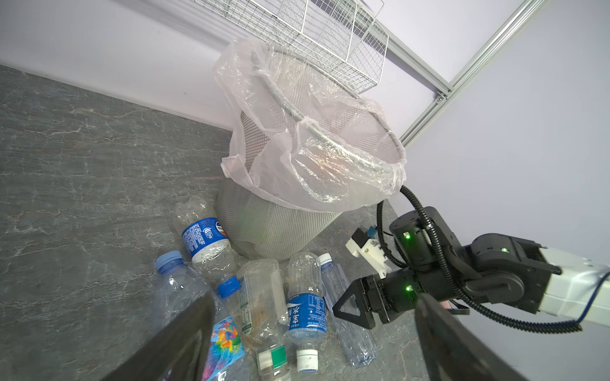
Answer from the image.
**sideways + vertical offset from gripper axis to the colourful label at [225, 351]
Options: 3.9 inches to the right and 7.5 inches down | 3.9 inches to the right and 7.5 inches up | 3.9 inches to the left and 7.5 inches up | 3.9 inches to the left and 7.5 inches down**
3.9 inches to the left and 7.5 inches down

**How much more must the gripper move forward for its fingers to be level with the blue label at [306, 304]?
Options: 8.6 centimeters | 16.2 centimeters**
16.2 centimeters

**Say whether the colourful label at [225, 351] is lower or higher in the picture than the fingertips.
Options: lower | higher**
lower

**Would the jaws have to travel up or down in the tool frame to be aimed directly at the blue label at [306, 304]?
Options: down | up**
down

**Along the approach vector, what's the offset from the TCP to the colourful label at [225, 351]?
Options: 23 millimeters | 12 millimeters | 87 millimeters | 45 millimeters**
87 millimeters

